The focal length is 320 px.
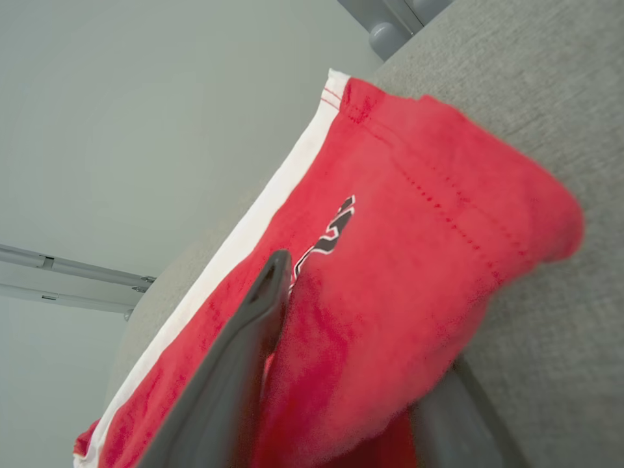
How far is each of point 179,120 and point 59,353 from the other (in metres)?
0.790

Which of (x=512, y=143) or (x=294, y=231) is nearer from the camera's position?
(x=512, y=143)

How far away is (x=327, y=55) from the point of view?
453 millimetres

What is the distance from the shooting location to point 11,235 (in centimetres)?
82.5

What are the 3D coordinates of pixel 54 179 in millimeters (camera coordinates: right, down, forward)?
(-522, -110, 653)

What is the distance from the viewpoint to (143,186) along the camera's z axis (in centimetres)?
68.7

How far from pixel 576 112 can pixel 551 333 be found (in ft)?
0.206

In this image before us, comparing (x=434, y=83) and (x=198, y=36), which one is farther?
(x=198, y=36)

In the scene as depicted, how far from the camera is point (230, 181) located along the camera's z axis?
26.99 inches

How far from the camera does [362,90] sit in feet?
0.539

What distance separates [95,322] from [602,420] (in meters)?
1.171

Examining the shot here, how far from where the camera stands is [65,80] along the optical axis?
0.468 metres

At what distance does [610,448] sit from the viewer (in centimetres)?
6.1

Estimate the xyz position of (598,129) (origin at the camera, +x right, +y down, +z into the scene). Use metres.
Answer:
(0.077, -0.028, 0.082)

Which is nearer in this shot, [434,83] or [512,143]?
[512,143]

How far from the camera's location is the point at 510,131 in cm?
10.2

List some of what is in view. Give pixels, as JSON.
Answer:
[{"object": "raised cloth", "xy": [424, 228]}]

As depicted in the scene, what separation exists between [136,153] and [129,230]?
0.302 meters
